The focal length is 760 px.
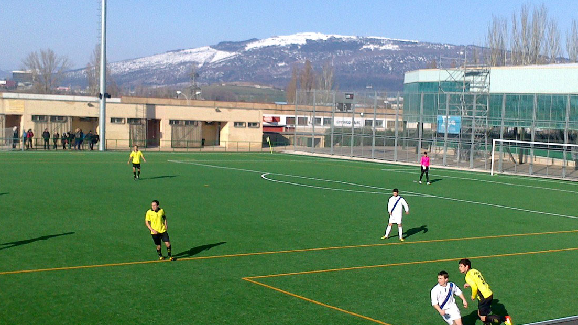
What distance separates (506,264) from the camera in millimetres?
20370

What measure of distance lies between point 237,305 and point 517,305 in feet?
19.6

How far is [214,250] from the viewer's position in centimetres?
2117

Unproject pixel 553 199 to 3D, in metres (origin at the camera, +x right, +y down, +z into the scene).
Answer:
(13.19, 1.87, 37.42)

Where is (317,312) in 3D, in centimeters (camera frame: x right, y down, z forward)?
(56, 298, 1506)

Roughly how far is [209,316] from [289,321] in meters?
1.54

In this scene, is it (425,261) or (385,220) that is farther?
(385,220)

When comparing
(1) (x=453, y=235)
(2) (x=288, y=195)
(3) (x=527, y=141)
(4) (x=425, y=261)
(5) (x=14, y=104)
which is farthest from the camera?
(5) (x=14, y=104)

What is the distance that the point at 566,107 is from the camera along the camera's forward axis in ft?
182

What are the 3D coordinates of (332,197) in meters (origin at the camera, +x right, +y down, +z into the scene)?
(2.02, 1.64, 35.10)

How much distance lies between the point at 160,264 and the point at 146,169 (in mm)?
29797

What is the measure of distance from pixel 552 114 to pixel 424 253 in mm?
39027

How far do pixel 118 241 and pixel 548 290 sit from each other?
11945 millimetres

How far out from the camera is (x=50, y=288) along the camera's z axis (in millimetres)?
16373

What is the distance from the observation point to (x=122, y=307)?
1501 cm

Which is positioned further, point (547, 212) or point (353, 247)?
point (547, 212)

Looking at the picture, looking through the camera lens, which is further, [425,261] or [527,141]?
[527,141]

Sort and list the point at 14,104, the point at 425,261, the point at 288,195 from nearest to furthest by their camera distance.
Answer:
the point at 425,261 → the point at 288,195 → the point at 14,104

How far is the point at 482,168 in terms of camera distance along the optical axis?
58.5 m

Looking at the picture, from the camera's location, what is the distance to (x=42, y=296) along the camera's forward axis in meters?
15.7

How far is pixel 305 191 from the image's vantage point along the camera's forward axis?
124 ft

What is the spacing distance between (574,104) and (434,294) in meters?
45.9

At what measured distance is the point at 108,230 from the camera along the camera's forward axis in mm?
23872
